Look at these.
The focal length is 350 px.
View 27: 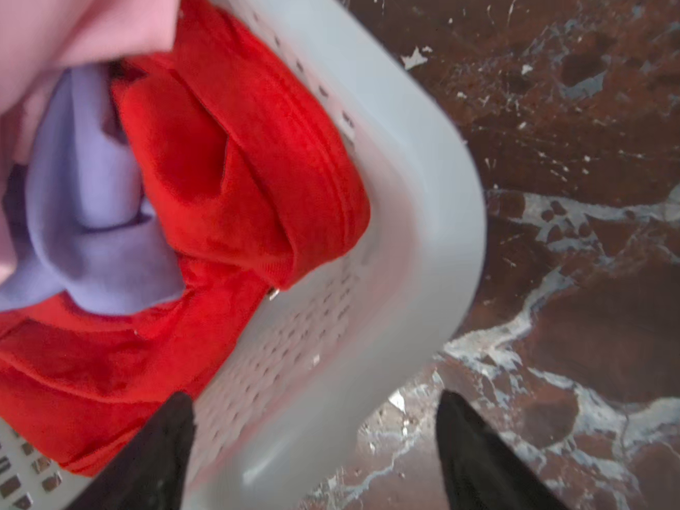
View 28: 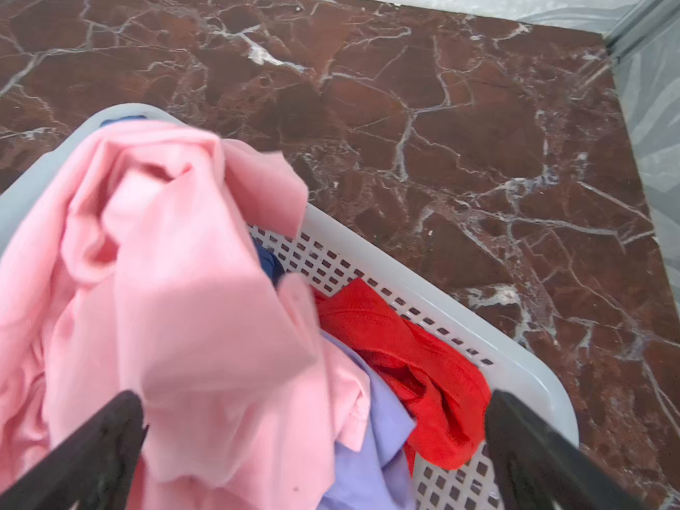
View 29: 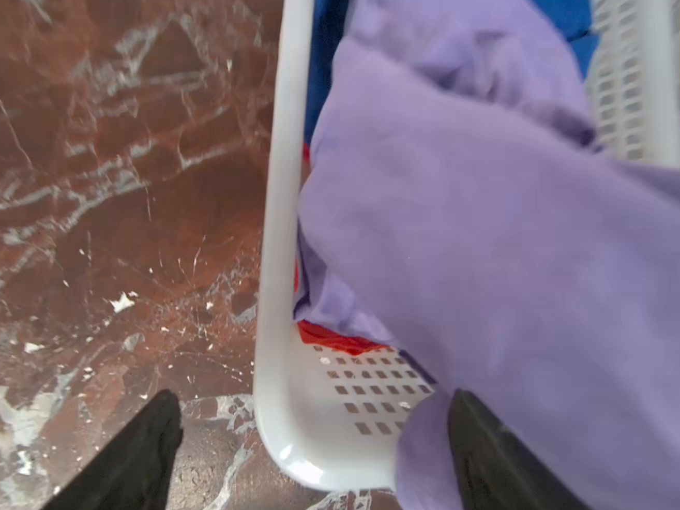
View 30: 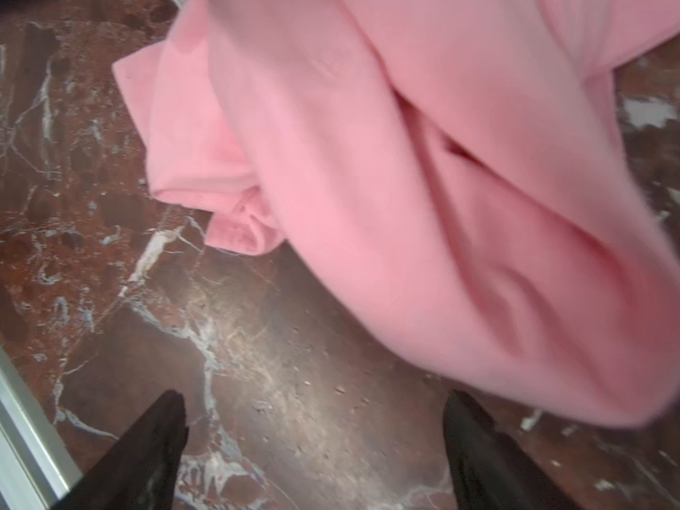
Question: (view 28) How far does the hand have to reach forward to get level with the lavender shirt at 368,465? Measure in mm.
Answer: 41 millimeters

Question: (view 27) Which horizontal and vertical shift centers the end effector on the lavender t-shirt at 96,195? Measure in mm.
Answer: left: 66 millimeters; up: 41 millimeters

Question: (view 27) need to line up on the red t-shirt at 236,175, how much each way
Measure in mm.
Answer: left: 19 millimeters; up: 51 millimeters

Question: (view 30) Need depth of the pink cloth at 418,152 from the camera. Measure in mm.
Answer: 103 millimeters

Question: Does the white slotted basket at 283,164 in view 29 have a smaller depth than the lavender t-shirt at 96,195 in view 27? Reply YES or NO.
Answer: NO

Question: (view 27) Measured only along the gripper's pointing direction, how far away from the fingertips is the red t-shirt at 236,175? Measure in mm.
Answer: 30 millimeters

